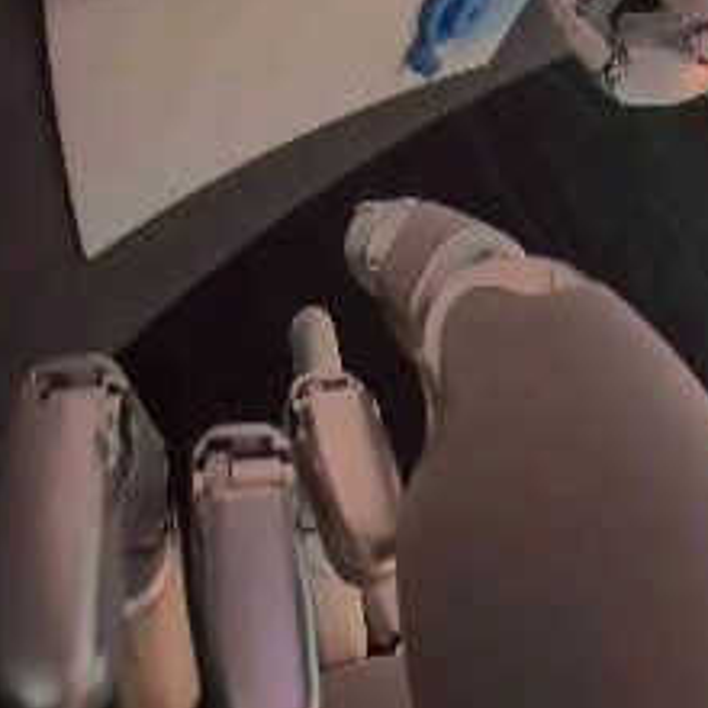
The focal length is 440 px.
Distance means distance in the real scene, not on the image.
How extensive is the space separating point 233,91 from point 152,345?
167 mm

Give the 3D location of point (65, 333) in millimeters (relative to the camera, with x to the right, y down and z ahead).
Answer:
(-171, -12, 232)

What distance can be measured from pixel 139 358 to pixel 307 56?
0.198 meters

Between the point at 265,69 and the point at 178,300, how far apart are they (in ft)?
0.529

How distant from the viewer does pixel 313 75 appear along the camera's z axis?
0.235m

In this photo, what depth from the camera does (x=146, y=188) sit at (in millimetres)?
200

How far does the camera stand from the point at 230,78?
0.612 ft

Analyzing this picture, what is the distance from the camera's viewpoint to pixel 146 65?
0.473ft

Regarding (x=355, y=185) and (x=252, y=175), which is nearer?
(x=252, y=175)

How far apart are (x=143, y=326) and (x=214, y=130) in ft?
0.462

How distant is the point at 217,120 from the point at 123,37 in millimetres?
80

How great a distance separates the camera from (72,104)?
130 millimetres

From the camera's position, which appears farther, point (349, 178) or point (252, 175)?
point (349, 178)

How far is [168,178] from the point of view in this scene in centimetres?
21.0

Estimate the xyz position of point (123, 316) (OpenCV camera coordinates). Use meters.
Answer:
(-0.154, -0.021, 0.274)

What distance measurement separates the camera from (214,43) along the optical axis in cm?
16.1

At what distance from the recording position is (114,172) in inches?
6.84

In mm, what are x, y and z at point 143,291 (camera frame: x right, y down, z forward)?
(-140, -34, 274)

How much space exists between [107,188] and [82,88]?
0.176 feet

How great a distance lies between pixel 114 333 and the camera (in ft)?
0.901
